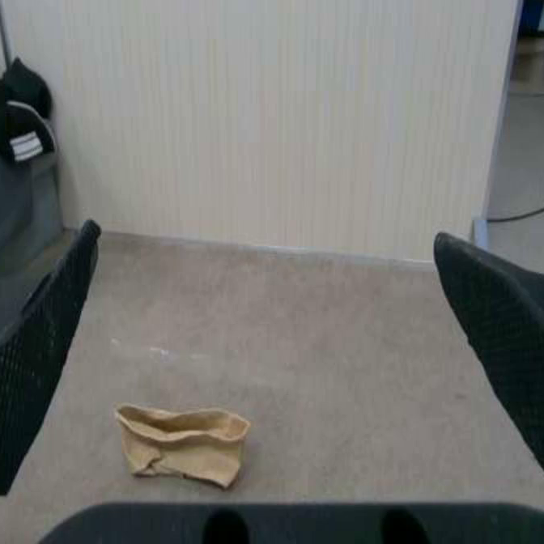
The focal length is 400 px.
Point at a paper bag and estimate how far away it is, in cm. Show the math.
Position in the image: (183, 445)
Opposite edges: (122, 435), (243, 452)
Size in pixels = sqrt((243 - 122)**2 + (452 - 435)**2) = 122 px
Real size ~ 18.7 cm
Distance from the camera = focal length * real size / size in pixels = 400 * 18.7 / 122 = 61.3 cm
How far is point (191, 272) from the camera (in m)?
1.065
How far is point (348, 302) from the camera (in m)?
0.939
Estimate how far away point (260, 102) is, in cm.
103.5
